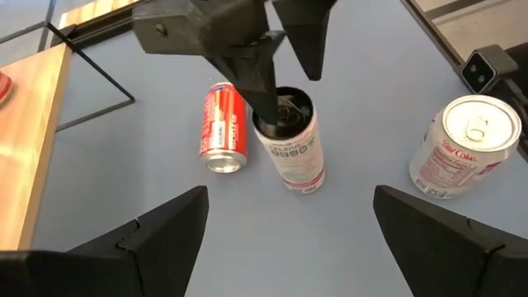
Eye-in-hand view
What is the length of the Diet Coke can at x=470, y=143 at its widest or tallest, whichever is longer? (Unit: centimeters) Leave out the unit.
12
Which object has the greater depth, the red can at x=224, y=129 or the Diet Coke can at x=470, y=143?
red can
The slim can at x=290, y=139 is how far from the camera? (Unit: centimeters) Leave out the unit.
21
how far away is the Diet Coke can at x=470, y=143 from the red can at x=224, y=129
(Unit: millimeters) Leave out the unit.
259
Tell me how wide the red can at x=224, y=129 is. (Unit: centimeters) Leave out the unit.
6
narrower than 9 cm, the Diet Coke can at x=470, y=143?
yes
